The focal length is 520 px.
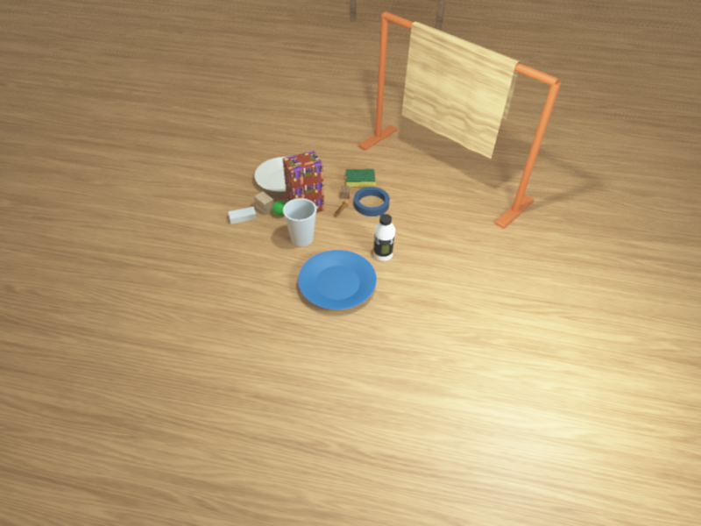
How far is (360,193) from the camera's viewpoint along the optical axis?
4.909ft

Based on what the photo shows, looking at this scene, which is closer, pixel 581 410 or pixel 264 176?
pixel 581 410

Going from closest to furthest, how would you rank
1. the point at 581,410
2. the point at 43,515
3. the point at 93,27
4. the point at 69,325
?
the point at 43,515 → the point at 581,410 → the point at 69,325 → the point at 93,27

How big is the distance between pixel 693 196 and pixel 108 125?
1857mm

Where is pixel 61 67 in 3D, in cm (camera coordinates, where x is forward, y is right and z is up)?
(201.9, -111.7, 75.4)

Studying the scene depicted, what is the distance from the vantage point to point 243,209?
1449mm

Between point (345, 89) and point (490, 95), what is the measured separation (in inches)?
29.60

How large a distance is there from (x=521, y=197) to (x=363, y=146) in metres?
0.53

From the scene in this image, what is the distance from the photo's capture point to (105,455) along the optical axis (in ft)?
3.29

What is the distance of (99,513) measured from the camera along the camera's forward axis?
3.058ft

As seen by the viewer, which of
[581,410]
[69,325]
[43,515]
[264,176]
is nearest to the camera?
[43,515]

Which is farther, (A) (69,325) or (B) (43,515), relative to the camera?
(A) (69,325)

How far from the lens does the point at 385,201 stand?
4.837 ft

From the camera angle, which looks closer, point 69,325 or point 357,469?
point 357,469

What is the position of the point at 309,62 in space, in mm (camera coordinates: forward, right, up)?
(2068, -161, 793)

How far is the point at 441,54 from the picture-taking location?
1352 millimetres

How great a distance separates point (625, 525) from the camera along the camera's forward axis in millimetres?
927

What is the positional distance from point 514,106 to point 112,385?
5.116 feet

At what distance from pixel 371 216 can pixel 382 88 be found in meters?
0.41

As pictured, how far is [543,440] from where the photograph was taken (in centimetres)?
103.1

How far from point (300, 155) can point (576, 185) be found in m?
0.83

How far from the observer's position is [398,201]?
151.1cm

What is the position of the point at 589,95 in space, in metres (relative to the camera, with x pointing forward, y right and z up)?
(1.922, 0.879, 0.618)
